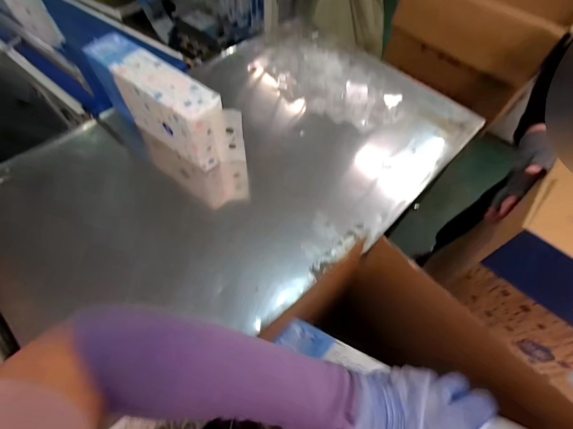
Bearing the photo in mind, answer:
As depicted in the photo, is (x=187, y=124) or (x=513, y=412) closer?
(x=513, y=412)

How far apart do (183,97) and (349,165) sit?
0.404 meters

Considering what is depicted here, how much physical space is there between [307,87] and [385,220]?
43.4cm

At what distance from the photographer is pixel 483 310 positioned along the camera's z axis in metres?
0.565

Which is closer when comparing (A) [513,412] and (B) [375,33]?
(A) [513,412]

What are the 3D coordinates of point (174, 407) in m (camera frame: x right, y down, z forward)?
(-0.089, 0.154, 0.239)

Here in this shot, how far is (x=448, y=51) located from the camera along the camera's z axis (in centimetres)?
105.1

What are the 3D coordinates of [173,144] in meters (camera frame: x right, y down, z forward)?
(-0.256, -0.160, 0.685)

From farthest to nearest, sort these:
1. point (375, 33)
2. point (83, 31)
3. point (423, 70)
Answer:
point (375, 33) → point (423, 70) → point (83, 31)

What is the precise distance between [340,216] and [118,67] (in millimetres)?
549

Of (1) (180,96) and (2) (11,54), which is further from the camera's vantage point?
(2) (11,54)

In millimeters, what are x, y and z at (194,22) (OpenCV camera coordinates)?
(-602, -1257, 1966)

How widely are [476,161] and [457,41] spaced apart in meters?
0.534

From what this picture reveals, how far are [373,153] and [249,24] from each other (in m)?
1.304

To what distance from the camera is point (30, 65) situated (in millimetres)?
892

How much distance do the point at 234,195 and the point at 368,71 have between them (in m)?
0.552

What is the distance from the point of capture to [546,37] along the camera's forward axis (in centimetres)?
88.4

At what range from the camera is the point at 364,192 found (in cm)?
70.5

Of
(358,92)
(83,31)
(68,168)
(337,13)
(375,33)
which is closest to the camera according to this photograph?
(68,168)

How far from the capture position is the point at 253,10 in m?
1.571

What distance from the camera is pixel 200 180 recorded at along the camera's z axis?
71.9 centimetres

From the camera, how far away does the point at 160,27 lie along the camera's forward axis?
6.932 feet

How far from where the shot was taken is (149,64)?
24.49 inches
